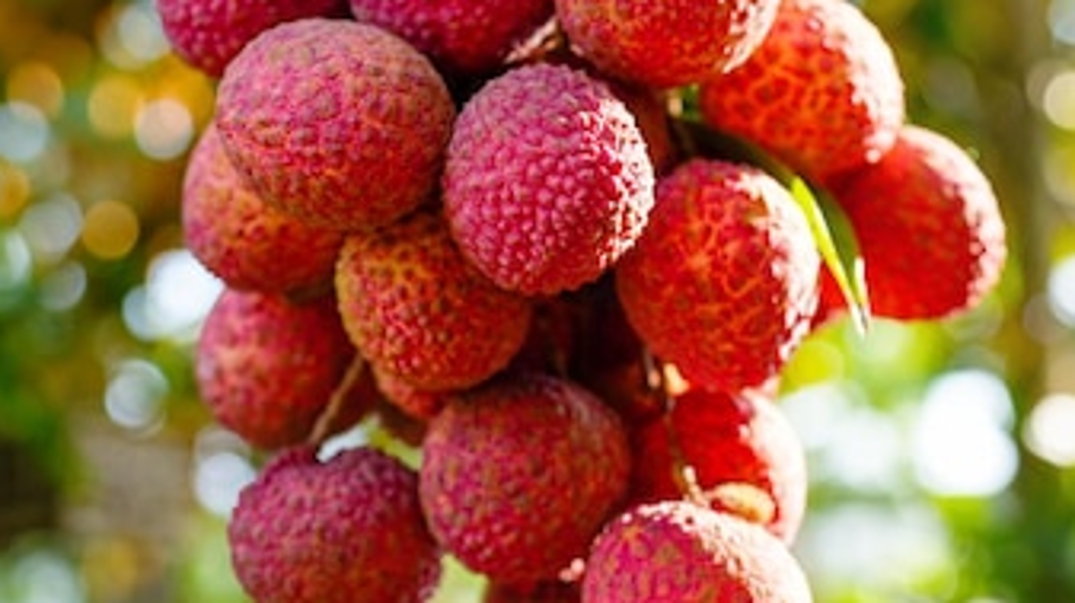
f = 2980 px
> What's the camera depth reading for the red lychee fruit near (336, 122), in mm?
412 mm
> Quick one: depth of the lychee bunch near (543, 282), in mm?
414 mm
> How far into the scene is the point at (218, 358), counting from the camera, in mm?
470 mm
> I'd like the distance from the camera to the point at (728, 566). Use mm.
429 mm
> How far from the camera would you say the point at (732, 553) is, in mm?
432 mm
